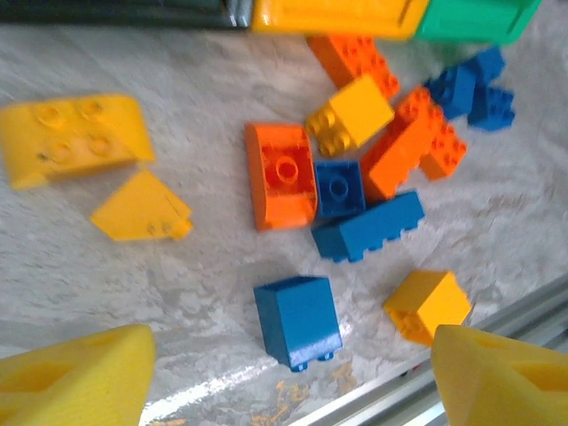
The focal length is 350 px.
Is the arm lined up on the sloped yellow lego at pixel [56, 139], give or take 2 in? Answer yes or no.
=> No
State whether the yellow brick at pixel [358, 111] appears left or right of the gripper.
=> Right, I think.
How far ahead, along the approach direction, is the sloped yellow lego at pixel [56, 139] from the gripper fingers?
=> About 7.8 cm along the axis.
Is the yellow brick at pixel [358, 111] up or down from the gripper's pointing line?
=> Move up.
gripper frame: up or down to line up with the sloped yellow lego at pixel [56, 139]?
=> It's up.
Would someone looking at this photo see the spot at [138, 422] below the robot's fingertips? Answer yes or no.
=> Yes.
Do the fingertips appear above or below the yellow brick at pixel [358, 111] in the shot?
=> In the shot, the fingertips are below the yellow brick at pixel [358, 111].
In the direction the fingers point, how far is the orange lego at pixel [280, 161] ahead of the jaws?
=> 11.6 cm or so.
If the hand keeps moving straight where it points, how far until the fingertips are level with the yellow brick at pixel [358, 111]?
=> Roughly 14.4 cm.
